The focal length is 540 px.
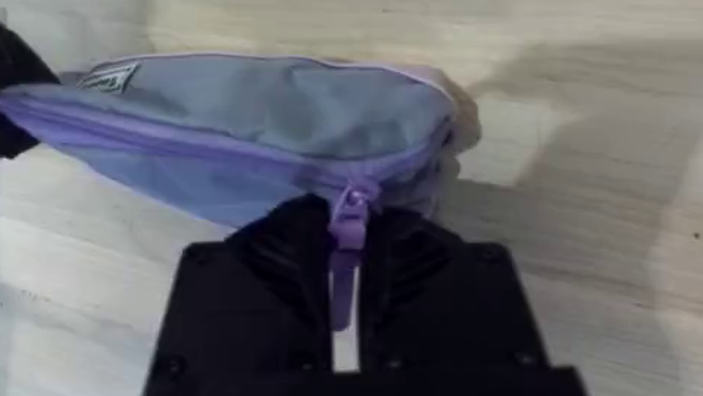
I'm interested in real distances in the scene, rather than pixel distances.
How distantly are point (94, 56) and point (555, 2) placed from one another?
10.19 inches

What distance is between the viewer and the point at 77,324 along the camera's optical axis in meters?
0.352

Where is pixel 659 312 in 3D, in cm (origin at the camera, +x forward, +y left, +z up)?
(24.5, -13.7, -5.1)

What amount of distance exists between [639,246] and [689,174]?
1.47 inches

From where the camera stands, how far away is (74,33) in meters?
0.321

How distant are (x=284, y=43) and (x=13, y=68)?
0.126m

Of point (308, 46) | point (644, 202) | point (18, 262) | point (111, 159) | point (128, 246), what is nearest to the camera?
point (111, 159)

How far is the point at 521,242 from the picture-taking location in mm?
258

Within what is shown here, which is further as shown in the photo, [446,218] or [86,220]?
[86,220]

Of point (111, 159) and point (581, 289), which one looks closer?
point (111, 159)

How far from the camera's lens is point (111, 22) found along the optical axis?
1.022ft

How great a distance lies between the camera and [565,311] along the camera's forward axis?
0.257 m

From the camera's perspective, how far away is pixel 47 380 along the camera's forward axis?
366 mm

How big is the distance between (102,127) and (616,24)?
22.2cm

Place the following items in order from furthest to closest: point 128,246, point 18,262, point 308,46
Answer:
point 18,262
point 128,246
point 308,46

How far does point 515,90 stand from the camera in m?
0.249

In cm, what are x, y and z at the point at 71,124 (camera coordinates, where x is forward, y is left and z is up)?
(21.7, 11.5, 3.0)

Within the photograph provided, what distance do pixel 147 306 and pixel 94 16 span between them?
17.8cm

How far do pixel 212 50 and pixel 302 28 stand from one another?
5.5 centimetres

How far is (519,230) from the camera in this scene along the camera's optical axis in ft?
0.845

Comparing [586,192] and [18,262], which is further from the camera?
[18,262]

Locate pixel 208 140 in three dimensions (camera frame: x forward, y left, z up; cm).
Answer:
(20.3, 5.5, 2.2)

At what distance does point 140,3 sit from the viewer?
0.304 m
